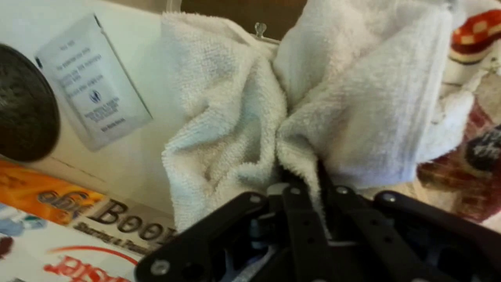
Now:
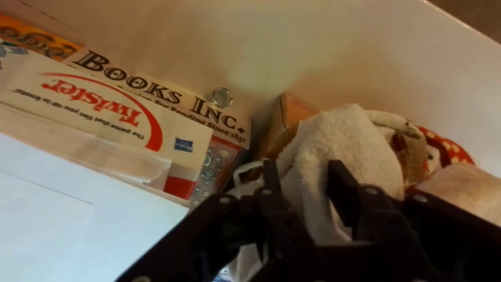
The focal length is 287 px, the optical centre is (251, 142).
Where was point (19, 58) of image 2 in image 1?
[35, 234]
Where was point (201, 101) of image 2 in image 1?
hidden
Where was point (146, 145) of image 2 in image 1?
out of view
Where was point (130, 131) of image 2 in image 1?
out of view
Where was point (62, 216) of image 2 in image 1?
out of view
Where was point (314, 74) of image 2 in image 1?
hidden
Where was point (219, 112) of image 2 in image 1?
hidden
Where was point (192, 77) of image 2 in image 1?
hidden
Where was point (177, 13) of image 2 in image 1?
hidden
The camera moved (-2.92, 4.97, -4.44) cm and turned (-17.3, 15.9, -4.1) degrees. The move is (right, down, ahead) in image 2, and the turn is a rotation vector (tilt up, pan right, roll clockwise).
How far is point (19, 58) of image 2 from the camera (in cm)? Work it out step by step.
Match in image 1: (35, 234)
Lens distortion: small
Without the rotation = (35, 234) rotated by (17.3, -15.9, 4.1) degrees = (-115, 135)
Shift in x = -115 − 19 = -134 px
Pixels from centre = -115 − 251 = -366 px
Depth = (focal length × move right − pixels from centre × move ahead) ÷ shift = (287 × (-2.92) − (-366) × (-4.44)) ÷ (-134) = (-838.04 − 1625.04) ÷ (-134) = -2463.08 ÷ (-134) = 18.4 cm
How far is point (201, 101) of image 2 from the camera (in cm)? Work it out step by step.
Match in image 1: hidden, so can't triangulate
Depth by eye ≈ 25.5 cm
